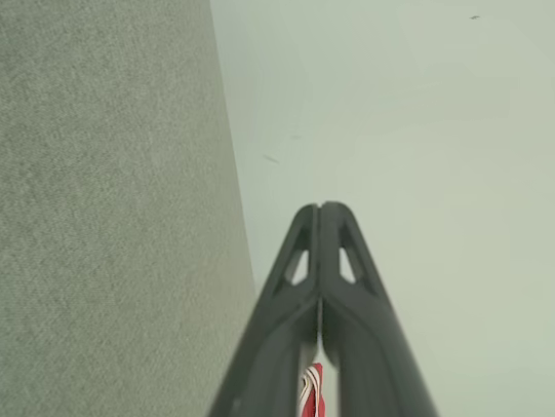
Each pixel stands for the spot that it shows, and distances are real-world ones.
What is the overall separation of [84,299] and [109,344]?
3.4 cm

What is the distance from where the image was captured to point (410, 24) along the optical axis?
1.586 ft

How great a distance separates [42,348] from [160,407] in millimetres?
123

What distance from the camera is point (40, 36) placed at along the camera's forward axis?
0.201 metres

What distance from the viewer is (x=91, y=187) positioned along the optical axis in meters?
0.237

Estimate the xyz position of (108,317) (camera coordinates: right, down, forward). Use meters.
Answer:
(-0.082, 0.054, 0.251)

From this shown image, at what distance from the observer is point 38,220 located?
0.658 ft

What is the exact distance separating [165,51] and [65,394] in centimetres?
21.0

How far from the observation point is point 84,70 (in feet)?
0.755

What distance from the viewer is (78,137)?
22.7 centimetres

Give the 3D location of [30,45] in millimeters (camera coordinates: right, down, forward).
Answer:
(-94, -62, 195)

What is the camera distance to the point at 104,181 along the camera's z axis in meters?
0.247

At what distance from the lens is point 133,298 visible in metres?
0.275

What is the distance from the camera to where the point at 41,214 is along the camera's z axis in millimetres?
203

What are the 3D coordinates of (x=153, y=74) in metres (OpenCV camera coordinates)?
(-0.073, -0.080, 0.303)
